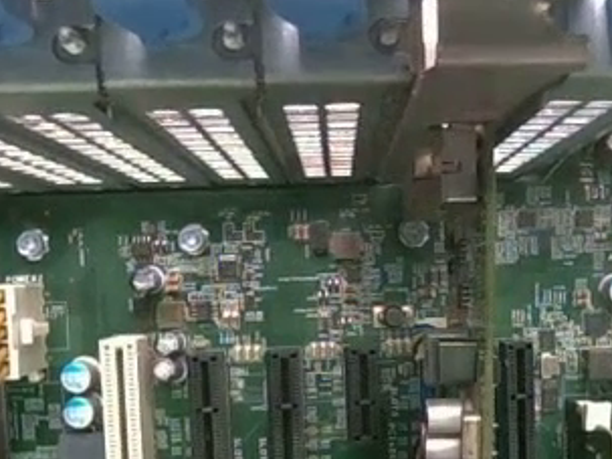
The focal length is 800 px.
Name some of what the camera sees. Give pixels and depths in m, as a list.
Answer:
- green motherboard (334, 336): 0.214 m

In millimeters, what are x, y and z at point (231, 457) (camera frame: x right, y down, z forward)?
(-20, 62, 213)

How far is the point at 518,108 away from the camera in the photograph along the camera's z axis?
12.9cm

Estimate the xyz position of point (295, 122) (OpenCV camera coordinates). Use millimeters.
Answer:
(-1, -17, 135)

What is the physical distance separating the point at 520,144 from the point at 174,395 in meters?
0.114

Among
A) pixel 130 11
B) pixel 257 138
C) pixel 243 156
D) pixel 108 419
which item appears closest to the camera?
pixel 130 11

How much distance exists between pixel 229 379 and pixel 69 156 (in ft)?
0.256

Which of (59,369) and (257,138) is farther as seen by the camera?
(59,369)

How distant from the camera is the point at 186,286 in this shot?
21.7cm

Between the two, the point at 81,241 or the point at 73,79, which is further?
the point at 81,241

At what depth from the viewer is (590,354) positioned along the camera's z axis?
0.208 metres

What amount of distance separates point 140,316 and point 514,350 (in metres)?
0.100

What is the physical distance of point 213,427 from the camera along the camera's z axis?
21.3 centimetres

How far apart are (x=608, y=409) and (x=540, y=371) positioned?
0.024 meters

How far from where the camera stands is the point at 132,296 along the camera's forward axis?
0.714 ft

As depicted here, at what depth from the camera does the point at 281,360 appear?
212mm

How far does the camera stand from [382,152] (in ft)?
0.554

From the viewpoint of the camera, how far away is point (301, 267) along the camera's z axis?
0.216 m
